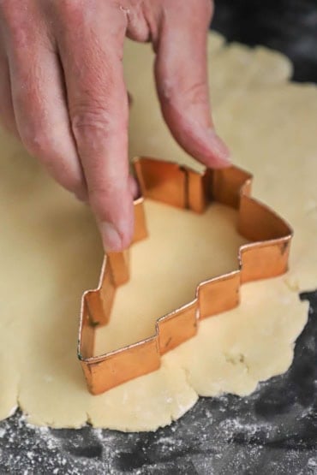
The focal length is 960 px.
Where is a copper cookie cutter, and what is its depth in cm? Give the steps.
Location: (206, 293)
Edge pixels: (86, 383), (251, 176)
Apparent size = √((251 - 86)² + (383 - 176)²) = 265 px
Actual size ≈ 8.8 cm
Distance from the camera = focal length × actual size / apparent size = 960 × 8.8 / 265 = 31.9 cm
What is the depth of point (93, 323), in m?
0.313
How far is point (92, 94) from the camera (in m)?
0.294
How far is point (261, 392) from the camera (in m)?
0.307
